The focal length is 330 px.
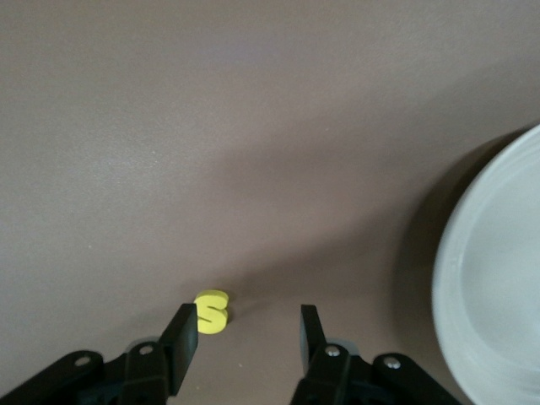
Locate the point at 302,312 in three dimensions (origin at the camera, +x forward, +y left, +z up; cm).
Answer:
(14.6, -1.4, -4.9)

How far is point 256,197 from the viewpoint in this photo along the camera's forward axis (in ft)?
0.62

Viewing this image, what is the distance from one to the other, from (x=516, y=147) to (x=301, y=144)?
0.364 feet

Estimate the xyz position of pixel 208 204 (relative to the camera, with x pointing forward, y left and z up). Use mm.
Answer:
(189, 37, 0)

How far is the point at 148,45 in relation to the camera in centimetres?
17.6

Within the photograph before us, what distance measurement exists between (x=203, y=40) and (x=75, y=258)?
146 millimetres

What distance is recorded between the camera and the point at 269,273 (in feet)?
0.64

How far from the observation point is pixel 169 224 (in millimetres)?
190

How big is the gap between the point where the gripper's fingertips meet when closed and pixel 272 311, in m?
0.04

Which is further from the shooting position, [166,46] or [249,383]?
[249,383]

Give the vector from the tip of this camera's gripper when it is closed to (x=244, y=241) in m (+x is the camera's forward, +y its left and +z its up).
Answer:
(0.029, 0.006, 0.037)

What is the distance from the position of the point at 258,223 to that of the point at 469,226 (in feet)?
0.39

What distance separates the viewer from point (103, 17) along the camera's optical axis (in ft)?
0.57

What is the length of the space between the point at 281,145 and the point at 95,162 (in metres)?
0.11

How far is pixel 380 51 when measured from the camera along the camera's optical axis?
180 millimetres

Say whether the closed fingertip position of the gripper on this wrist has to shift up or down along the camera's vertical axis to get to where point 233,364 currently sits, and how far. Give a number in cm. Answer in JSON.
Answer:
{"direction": "down", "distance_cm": 4.1}

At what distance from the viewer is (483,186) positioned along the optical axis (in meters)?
0.17

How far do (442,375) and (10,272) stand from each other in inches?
10.78

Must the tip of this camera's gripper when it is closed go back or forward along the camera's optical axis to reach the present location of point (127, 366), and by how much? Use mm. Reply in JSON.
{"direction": "back", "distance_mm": 57}

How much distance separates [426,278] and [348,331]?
0.190 ft

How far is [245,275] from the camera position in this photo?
0.642ft

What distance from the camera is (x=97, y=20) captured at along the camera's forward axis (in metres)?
0.17

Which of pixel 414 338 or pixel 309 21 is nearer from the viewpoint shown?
pixel 309 21

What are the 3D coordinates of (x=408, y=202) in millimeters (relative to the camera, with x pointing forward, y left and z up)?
(192, -80, 1)
